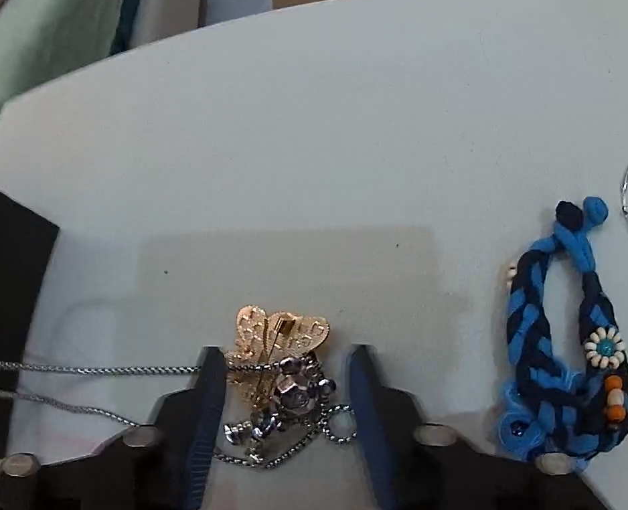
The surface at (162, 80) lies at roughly 18 cm from the camera.
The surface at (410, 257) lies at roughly 13 cm from the camera.
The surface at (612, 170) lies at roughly 13 cm from the camera.
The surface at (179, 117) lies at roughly 17 cm from the camera.
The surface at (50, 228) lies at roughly 16 cm from the camera.
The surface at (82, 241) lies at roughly 16 cm from the camera.
